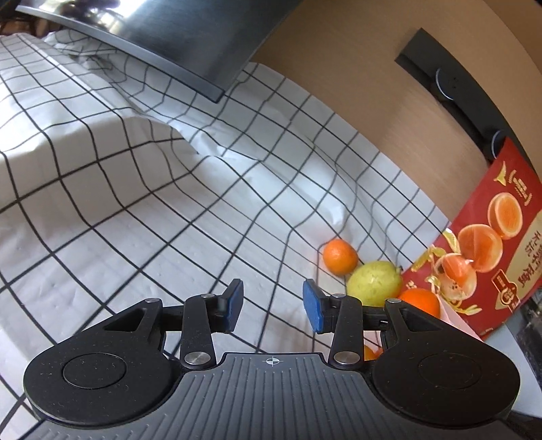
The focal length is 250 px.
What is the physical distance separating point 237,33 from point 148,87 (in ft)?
0.616

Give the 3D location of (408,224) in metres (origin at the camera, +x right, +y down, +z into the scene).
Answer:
(0.238, 0.001, 0.396)

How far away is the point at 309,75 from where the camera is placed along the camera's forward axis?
0.346 metres

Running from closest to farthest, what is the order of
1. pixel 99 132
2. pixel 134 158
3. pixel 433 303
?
pixel 99 132, pixel 134 158, pixel 433 303

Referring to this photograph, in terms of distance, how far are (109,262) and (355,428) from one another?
0.517 feet

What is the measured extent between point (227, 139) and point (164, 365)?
313mm

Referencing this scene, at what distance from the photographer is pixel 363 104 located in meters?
0.349

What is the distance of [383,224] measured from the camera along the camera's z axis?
0.404 meters

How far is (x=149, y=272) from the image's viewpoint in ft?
0.502

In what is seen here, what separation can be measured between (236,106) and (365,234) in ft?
0.860

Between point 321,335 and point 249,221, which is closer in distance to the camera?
point 321,335

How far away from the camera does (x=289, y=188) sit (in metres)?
0.319

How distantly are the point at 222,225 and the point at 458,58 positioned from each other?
457 mm

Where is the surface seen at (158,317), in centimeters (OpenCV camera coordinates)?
(-4.1, 3.4, 8.1)

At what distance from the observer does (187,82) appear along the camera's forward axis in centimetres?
23.9

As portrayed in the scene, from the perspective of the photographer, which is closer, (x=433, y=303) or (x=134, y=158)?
(x=134, y=158)

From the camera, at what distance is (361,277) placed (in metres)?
0.265

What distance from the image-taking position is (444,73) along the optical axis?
278 mm

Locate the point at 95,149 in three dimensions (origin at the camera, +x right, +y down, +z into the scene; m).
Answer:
(-0.142, -0.060, 0.161)

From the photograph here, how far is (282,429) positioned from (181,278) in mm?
146

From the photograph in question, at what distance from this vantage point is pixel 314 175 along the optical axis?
1.100ft

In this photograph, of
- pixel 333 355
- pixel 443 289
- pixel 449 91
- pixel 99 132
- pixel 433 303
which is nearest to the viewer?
pixel 333 355
